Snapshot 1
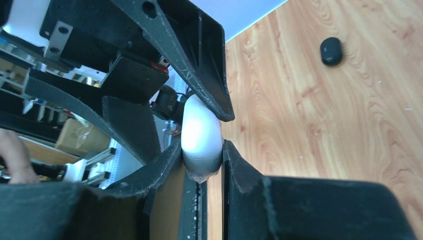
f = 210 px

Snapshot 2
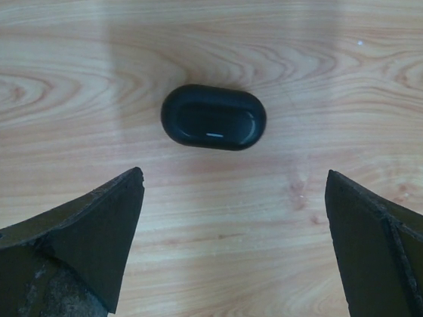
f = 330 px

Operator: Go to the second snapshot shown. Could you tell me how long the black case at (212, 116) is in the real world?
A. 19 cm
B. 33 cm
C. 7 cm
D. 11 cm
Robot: C. 7 cm
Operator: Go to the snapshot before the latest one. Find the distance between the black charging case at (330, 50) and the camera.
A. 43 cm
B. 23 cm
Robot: A. 43 cm
